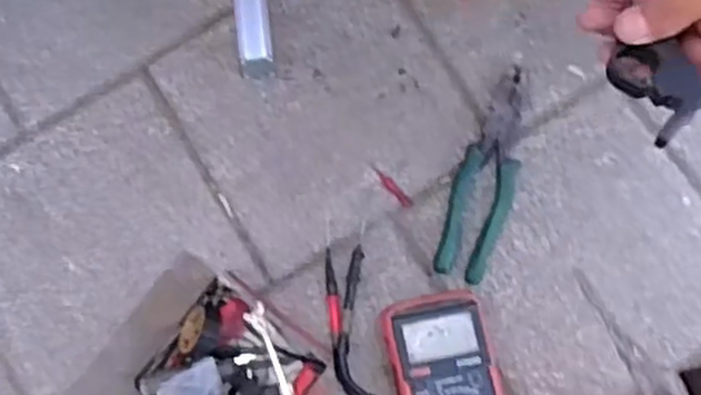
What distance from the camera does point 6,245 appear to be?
0.743 metres

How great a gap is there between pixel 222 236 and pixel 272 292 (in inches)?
2.73

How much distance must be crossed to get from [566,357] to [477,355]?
0.295 ft

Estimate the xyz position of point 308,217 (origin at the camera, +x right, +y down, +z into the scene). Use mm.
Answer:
(-41, 18, 760)

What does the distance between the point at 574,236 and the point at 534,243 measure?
0.037 metres

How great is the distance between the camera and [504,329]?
756mm

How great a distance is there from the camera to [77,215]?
29.48 inches

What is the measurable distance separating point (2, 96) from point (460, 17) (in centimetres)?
45.1

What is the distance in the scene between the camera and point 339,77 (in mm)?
785

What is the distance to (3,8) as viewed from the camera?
78.5 cm

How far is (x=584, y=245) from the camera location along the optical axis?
76.9 centimetres

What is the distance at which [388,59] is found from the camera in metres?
0.788

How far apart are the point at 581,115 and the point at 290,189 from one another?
281 mm

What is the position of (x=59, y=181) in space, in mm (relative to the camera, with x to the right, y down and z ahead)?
(-277, -15, 754)

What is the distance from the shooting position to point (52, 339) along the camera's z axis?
73.6 cm

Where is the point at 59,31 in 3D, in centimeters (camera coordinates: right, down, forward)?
(-29.0, -16.4, 78.4)

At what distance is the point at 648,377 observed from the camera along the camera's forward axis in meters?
0.569

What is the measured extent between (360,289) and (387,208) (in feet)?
0.259
